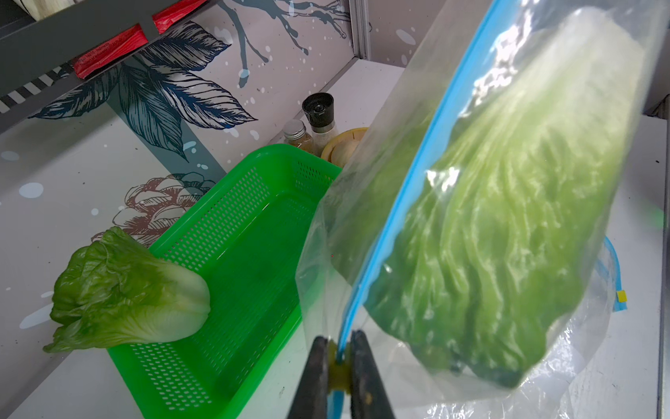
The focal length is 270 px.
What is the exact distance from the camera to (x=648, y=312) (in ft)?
1.166

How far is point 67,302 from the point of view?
12.12 inches

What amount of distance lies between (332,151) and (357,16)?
20.01 inches

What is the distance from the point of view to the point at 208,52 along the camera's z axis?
1.695 feet

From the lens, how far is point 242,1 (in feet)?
1.752

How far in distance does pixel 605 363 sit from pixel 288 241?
1.510 feet

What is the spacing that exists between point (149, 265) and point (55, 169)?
222 millimetres

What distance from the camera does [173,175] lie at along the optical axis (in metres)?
0.543

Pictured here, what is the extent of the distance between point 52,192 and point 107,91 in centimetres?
16.6

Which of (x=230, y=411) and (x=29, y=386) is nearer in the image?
(x=230, y=411)

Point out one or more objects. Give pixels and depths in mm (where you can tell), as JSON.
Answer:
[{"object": "wooden bowl", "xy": [343, 145], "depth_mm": 518}, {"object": "blue zip strip", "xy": [421, 175]}, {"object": "yellow slider", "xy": [339, 368], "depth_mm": 83}]

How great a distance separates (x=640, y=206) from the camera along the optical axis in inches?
16.85

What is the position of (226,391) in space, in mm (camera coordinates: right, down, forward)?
(-149, 233, 382)

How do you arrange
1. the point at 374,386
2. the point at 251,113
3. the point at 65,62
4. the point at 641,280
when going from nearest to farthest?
the point at 374,386
the point at 65,62
the point at 641,280
the point at 251,113

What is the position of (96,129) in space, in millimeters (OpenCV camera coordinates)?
(-381, -120, 421)

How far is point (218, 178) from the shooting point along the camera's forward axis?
621 millimetres

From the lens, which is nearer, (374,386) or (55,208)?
(374,386)

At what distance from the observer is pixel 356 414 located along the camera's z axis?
0.231 feet
